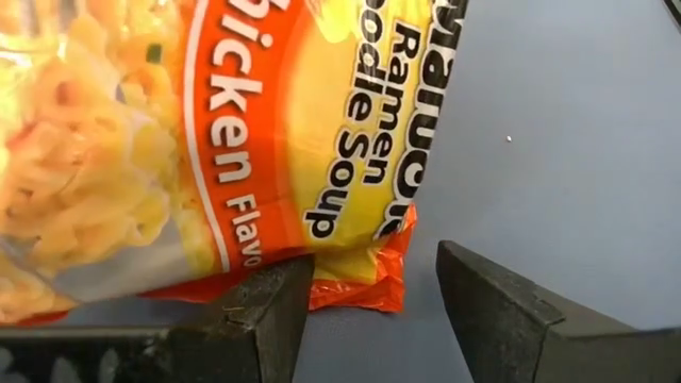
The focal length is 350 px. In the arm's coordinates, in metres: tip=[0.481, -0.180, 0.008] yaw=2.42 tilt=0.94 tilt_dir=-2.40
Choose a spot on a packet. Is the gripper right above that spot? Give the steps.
Packet: at (218, 122)
Spot straight below the gripper: (375, 254)
Gap right in the picture ≈ -0.042 m
Gap up in the picture ≈ 0.003 m
Picture right, in the arm's axes = (cos(yaw), sin(yaw)) = (cos(2.42), sin(2.42)) = (-0.751, 0.661)
Picture up, in the arm's axes = (-sin(yaw), cos(yaw)) = (-0.661, -0.751)
Move = gap right × picture right + gap up × picture up = -0.042 × (-0.751, 0.661) + 0.003 × (-0.661, -0.751) = (0.030, -0.030) m
New position = tip + move = (0.481, -0.180) + (0.030, -0.030) = (0.511, -0.210) m
Distance to move = √(0.030² + (-0.030)²) = 0.042 m
Lined up (within 0.02 m)? 0.042 ≥ 0.02, so no
